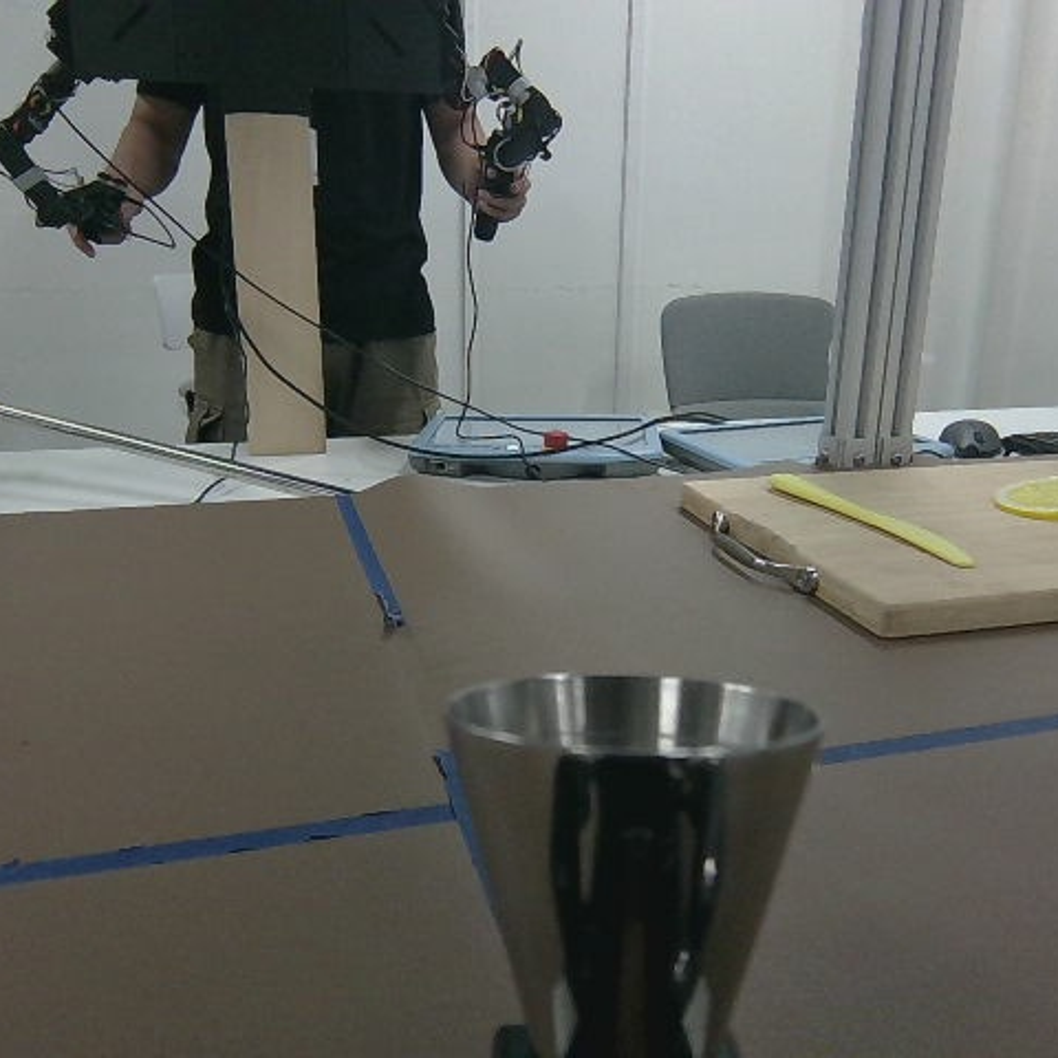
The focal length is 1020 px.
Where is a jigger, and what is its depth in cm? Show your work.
Location: (633, 799)
Opposite edges: (481, 866), (779, 866)
Span in the image = 779 - 481 = 298 px
Actual span ~ 4.7 cm
Depth = focal length * actual span / span in the image = 1020 * 4.7 / 298 = 16.1 cm
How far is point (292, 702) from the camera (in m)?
0.403
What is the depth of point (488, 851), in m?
0.167
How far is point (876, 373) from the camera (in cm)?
75.0
